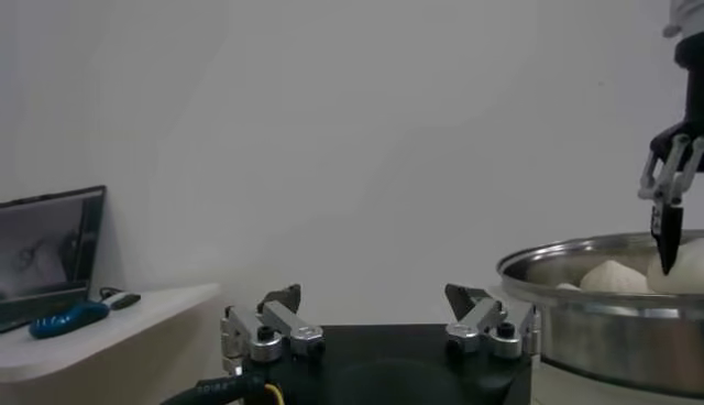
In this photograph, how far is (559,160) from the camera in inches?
25.22

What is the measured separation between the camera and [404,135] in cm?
67.5

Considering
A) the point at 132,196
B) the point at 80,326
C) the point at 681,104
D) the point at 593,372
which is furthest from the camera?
the point at 132,196

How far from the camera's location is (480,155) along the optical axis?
65.8 cm

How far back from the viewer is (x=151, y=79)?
74.3 cm

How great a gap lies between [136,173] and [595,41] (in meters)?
0.914

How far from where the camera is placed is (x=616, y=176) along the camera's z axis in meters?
0.629

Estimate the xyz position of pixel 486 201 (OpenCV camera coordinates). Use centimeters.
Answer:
(24.0, -0.7, 65.9)

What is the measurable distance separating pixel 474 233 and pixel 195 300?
0.505 m

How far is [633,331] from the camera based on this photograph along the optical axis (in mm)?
268

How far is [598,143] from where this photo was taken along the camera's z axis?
0.631m

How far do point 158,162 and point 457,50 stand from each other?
2.065ft

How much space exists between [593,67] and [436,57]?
274 mm

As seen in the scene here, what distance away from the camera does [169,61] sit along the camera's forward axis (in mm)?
736

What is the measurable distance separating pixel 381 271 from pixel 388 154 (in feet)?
0.723

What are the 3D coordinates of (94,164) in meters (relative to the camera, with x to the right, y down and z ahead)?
(-0.557, -0.088, 0.763)

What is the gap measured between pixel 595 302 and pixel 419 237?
40.0 centimetres

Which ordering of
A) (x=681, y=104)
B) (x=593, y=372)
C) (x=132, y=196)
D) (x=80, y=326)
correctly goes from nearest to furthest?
1. (x=593, y=372)
2. (x=80, y=326)
3. (x=681, y=104)
4. (x=132, y=196)

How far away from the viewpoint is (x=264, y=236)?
2.345 feet

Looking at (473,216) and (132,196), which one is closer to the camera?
(473,216)

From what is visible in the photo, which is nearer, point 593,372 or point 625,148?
point 593,372

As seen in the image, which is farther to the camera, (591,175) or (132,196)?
(132,196)

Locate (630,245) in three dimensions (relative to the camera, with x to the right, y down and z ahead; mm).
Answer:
(361, 52, 469)
